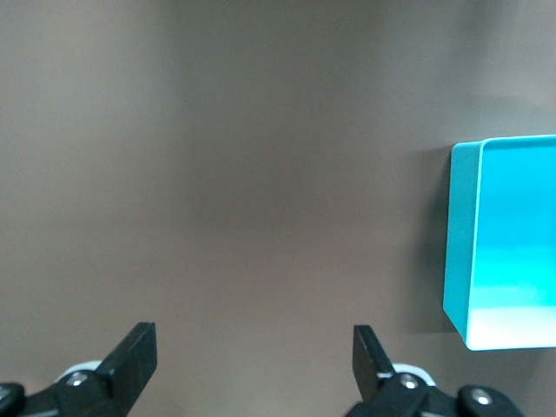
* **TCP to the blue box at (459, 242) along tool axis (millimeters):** 310
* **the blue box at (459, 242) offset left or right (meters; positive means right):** 0.269
